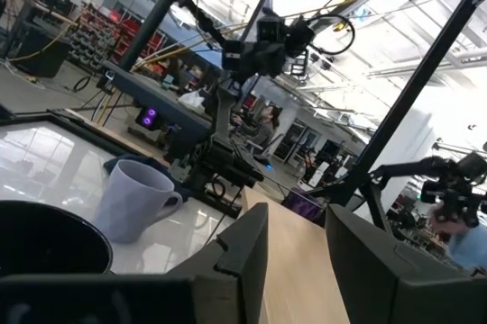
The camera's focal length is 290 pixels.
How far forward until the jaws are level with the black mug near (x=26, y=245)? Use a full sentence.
Moving straight along its axis, the tool tip reaches the level of the black mug near (x=26, y=245) after 5.1 in.
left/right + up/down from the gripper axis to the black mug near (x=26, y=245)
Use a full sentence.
In the tool frame, pointing the fingers straight at the black mug near (x=26, y=245) calls for a shift of 9.4 in left and 4.2 in down.
